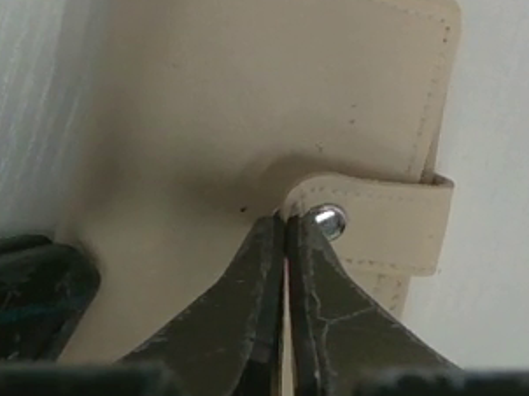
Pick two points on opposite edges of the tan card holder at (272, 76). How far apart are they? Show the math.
Actual span ≈ 8.0 cm
Edge pixels: (86, 136), (448, 212)
Span in pixels = √((448 − 86)² + (212 − 136)²) = 370 px
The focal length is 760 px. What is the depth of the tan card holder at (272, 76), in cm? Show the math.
Distance from the camera = focal length × actual span ÷ span in pixels = 760 × 8.0 ÷ 370 = 16.4 cm
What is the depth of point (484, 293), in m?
0.198
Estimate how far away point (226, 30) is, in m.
0.150
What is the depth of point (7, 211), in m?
0.151
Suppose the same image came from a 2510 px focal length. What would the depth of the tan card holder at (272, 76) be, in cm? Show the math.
Distance from the camera = focal length × actual span ÷ span in pixels = 2510 × 8.0 ÷ 370 = 54.3 cm
